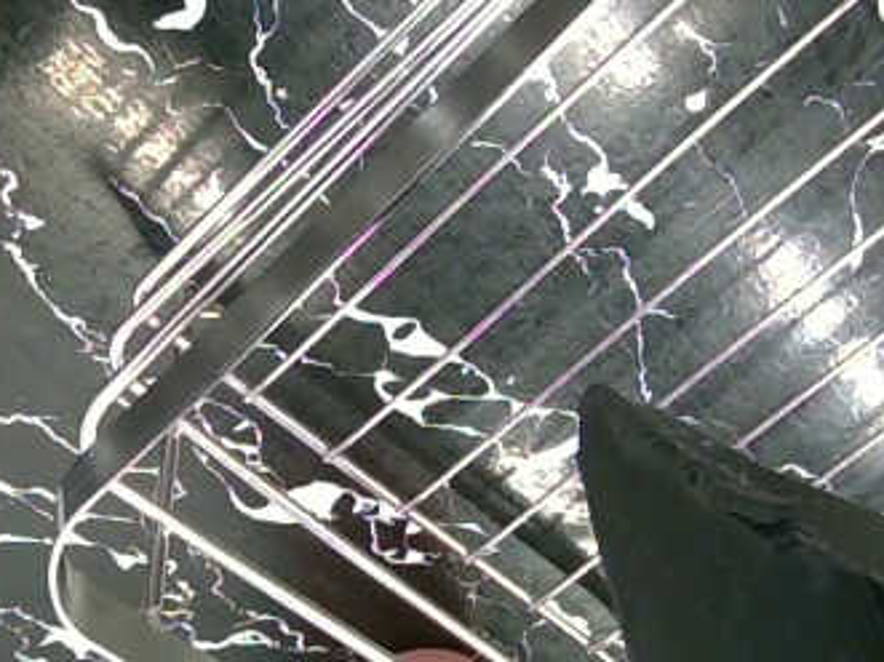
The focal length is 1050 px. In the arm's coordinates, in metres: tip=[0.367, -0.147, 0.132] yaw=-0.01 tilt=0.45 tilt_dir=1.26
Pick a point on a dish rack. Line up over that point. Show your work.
Dish rack: at (231, 415)
Going straight down, the gripper lands at: (216, 141)
Gap right in the picture ≈ 0.004 m
Gap up in the picture ≈ -0.082 m
Picture right, in the arm's axes = (cos(yaw), sin(yaw)) = (cos(-0.01), sin(-0.01)) = (1.000, -0.010)
Picture up, in the arm's axes = (-sin(yaw), cos(yaw)) = (0.010, 1.000)
Move = gap right × picture right + gap up × picture up = 0.004 × (1.000, -0.010) + (-0.082) × (0.010, 1.000) = (0.003, -0.082) m
New position = tip + move = (0.367, -0.147) + (0.003, -0.082) = (0.370, -0.229) m
Distance to move = √(0.003² + (-0.082)²) = 0.082 m
Lined up already (within 0.02 m)? 0.082 ≥ 0.02, so no
